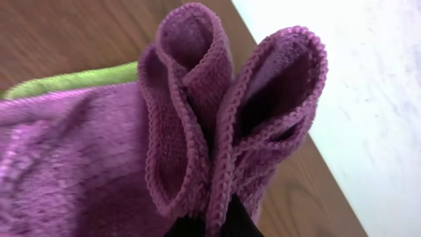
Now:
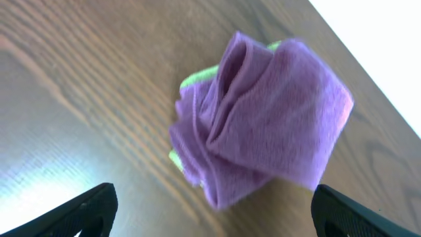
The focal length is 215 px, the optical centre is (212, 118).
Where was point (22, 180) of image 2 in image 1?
out of view
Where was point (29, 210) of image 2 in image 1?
out of view
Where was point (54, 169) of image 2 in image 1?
out of view
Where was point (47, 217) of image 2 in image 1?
on the gripper
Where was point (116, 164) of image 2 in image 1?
out of view
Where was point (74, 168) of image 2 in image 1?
out of view
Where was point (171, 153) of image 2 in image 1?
out of view
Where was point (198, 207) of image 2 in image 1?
out of view
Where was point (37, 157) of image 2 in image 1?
out of view
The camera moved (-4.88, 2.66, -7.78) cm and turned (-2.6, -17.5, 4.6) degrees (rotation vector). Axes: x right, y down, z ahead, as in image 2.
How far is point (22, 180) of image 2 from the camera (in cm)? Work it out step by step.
Match in image 1: out of view, so can't triangulate
Estimated depth ≈ 19.5 cm
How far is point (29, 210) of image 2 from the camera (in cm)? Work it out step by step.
Match in image 1: out of view, so can't triangulate
Estimated depth ≈ 19.5 cm
